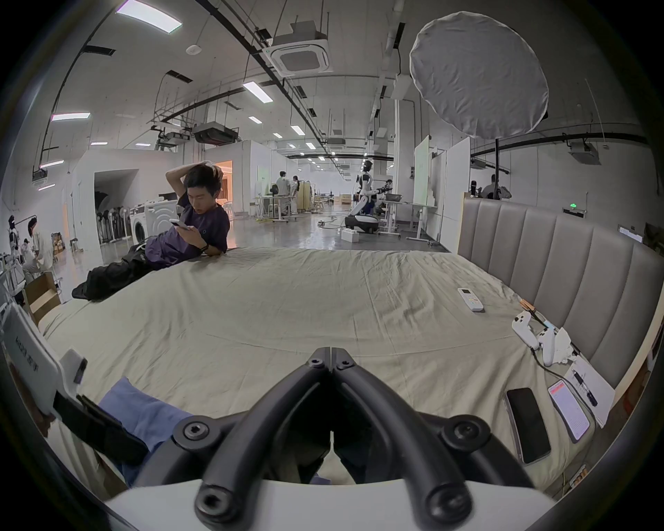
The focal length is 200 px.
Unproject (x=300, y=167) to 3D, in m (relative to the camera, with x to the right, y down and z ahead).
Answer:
(-1.080, -3.372, 6.164)

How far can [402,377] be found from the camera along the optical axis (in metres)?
0.306

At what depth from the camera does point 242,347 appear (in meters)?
0.361

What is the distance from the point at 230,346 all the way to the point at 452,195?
343.3 centimetres

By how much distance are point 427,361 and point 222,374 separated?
39.3cm

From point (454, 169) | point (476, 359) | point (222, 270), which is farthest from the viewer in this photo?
point (454, 169)

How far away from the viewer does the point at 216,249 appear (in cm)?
91.8

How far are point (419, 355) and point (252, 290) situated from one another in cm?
51.0

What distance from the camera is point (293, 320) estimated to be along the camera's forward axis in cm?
46.7

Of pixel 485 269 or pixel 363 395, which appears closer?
pixel 363 395

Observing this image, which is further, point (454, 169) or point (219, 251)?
point (454, 169)

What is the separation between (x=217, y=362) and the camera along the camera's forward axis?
1.024 feet

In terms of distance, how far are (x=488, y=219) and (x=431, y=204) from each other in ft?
10.357

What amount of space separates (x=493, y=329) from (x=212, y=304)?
31.35 inches

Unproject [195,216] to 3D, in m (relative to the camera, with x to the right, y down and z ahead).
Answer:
(-0.725, -0.260, 0.857)

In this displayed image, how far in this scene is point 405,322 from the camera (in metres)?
0.464

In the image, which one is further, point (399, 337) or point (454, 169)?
point (454, 169)

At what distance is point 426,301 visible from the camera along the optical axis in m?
0.555

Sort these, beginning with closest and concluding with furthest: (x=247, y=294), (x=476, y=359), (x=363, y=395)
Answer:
1. (x=363, y=395)
2. (x=476, y=359)
3. (x=247, y=294)

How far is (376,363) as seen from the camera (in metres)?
0.342

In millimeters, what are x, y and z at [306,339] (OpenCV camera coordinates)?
(-55, 159, 404)

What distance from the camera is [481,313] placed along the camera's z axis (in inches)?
18.66

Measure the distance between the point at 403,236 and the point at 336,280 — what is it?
3694mm
